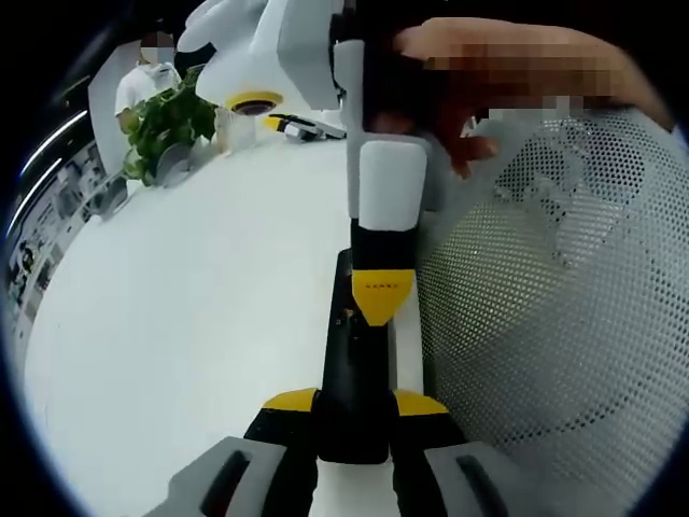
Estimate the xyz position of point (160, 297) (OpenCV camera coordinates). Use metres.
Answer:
(-0.193, 0.023, 0.163)

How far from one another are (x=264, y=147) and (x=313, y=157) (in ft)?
0.567

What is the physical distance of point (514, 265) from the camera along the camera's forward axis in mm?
112

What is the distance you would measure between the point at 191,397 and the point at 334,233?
188 mm

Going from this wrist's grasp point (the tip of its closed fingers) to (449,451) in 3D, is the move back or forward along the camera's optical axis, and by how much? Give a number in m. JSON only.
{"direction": "back", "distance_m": 0.075}

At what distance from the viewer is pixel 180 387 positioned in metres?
0.113

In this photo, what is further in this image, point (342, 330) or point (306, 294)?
point (306, 294)

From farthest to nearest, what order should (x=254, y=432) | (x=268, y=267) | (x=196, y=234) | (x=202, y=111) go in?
1. (x=202, y=111)
2. (x=196, y=234)
3. (x=268, y=267)
4. (x=254, y=432)

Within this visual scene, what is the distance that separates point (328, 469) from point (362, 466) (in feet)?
0.060

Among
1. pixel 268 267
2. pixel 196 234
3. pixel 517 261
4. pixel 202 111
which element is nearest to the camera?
pixel 517 261

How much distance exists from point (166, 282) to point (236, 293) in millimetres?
99

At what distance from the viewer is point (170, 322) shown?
147mm

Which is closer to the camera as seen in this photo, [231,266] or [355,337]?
[355,337]

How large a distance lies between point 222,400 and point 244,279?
0.333 ft

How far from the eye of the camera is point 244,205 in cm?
25.6

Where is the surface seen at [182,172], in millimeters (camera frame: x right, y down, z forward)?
(-392, -230, 364)

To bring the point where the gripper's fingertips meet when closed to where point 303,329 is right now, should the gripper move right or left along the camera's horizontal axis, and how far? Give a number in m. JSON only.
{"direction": "left", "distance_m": 0.033}

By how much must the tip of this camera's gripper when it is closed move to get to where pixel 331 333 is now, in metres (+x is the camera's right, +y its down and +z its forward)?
(-0.012, -0.016, 0.006)

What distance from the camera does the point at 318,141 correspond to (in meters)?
0.414

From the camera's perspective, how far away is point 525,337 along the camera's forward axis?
0.094 m

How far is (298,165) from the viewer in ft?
1.082

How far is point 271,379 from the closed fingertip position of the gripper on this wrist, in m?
0.053

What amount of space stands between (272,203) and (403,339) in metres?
0.217

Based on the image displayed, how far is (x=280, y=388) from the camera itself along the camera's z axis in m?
0.122

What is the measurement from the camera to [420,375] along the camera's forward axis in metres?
0.125

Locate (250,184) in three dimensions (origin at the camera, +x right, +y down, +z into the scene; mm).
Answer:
(-157, -134, 295)

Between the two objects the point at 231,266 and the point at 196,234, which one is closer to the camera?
the point at 231,266
